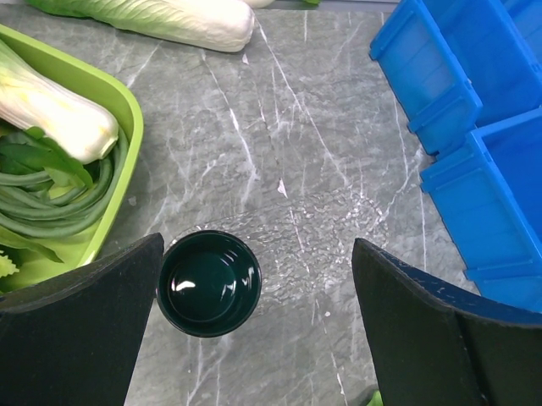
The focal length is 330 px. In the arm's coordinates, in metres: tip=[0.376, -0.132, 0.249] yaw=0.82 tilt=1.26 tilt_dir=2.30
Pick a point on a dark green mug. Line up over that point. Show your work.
Dark green mug: at (209, 282)
Going straight down, the gripper lands at: (205, 293)
Offset right in the image ≈ 0.003 m
Offset up in the image ≈ 0.011 m
Image right, in the arm's axes = (cos(yaw), sin(yaw)) = (cos(0.82), sin(0.82)) = (0.682, 0.731)
Image up, in the arm's axes = (-sin(yaw), cos(yaw)) = (-0.731, 0.682)
Move = offset right × image right + offset up × image up = 0.003 × (0.682, 0.731) + 0.011 × (-0.731, 0.682) = (-0.006, 0.010) m
Goal = tip + move = (0.376, -0.132) + (-0.006, 0.010) = (0.370, -0.122) m
Length of the move = √((-0.006)² + 0.010²) = 0.012 m
Lined up already (within 0.02 m)? 0.012 < 0.02, so yes
